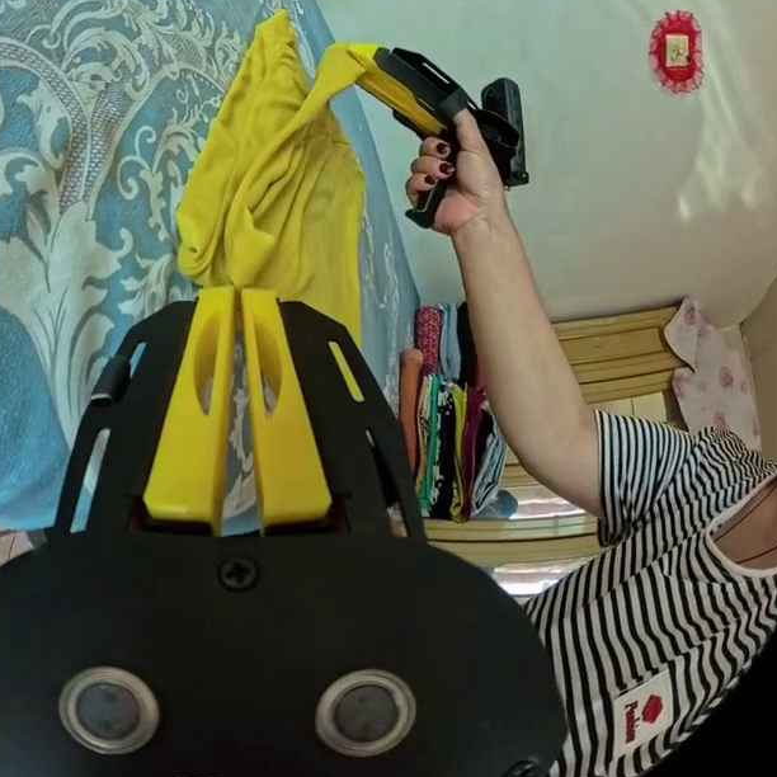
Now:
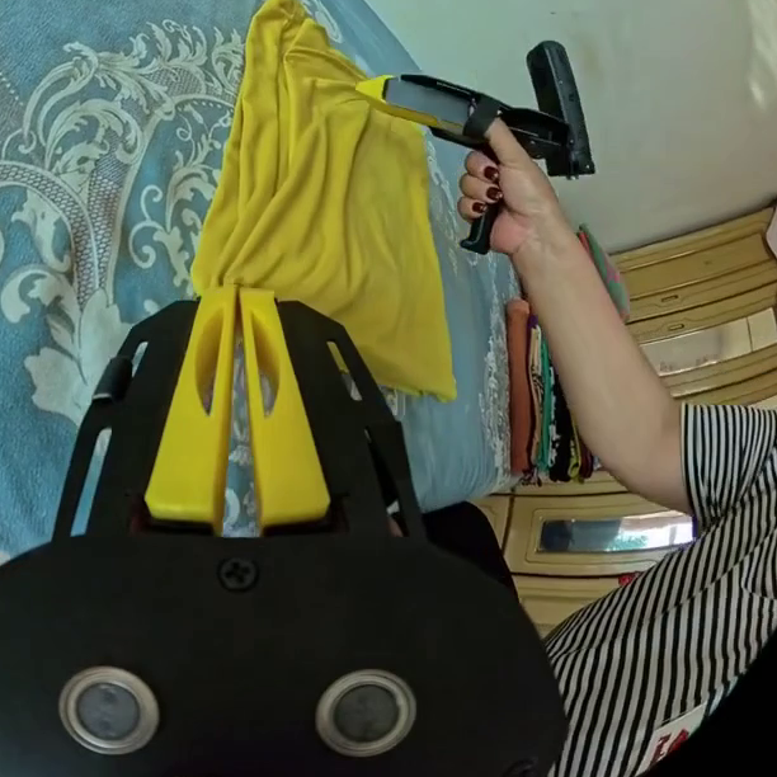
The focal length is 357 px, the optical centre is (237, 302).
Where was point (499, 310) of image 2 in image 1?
[395, 355]
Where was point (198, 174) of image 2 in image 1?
[186, 135]
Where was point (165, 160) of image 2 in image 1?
[163, 111]
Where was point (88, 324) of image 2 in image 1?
[64, 230]
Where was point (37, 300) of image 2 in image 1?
[22, 184]
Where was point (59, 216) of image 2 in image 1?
[63, 115]
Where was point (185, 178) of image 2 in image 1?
[176, 134]
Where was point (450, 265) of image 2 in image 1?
[365, 300]
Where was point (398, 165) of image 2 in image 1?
[341, 196]
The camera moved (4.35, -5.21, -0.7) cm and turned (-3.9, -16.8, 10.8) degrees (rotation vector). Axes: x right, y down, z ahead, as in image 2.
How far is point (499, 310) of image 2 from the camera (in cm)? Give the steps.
Match in image 1: (395, 355)
Lens distortion: too large to triangulate
Depth by eye ≈ 94.0 cm
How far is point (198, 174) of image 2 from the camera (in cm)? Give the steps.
Match in image 1: (186, 135)
Lens distortion: too large to triangulate
Depth by eye ≈ 28.4 cm
